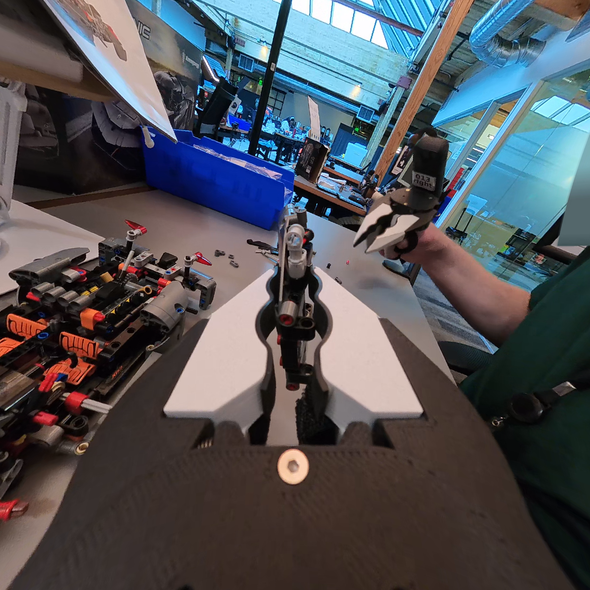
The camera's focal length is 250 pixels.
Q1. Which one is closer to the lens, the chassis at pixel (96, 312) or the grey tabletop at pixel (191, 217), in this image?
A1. The chassis.

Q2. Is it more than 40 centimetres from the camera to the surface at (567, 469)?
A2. No.

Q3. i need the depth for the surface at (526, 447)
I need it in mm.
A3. 249 millimetres.

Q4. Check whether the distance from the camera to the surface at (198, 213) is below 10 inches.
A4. No.

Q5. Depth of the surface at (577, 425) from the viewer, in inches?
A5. 8.6 inches.

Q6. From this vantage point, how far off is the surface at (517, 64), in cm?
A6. 354.6 centimetres.

